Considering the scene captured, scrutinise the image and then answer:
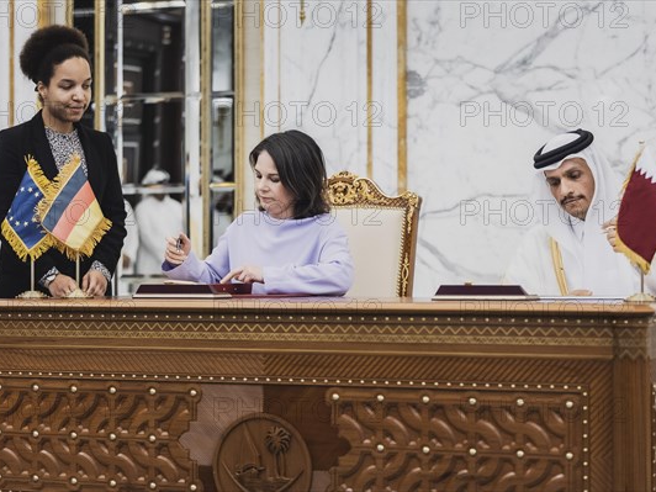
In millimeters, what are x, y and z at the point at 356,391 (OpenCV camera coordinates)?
(73, 369, 5777)

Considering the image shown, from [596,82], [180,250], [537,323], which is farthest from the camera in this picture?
[596,82]

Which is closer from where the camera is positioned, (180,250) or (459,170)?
(180,250)

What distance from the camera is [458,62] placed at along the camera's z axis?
1083 cm

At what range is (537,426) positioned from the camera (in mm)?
5487

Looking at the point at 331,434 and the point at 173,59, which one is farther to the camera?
the point at 173,59

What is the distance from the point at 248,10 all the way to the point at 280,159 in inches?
152

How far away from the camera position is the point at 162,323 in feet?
20.1

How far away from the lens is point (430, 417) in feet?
18.6

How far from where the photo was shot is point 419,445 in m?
5.65

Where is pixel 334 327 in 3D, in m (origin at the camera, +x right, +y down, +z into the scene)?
(0.02, 0.21, 5.85)

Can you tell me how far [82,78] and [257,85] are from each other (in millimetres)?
3301

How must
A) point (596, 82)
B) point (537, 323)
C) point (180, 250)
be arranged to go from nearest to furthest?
point (537, 323), point (180, 250), point (596, 82)

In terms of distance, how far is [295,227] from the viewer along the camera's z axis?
804 centimetres

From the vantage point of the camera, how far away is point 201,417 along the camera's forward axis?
604 cm

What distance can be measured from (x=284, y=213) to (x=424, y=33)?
3006 millimetres

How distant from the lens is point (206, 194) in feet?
38.4

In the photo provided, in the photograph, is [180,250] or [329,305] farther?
[180,250]

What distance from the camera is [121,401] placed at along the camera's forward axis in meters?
6.19

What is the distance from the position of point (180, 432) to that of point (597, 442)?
4.04 feet

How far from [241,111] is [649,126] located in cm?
228

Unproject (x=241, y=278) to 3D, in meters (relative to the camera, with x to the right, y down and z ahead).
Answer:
(-0.28, 0.10, 7.41)

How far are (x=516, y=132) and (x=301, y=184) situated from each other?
2.94 metres
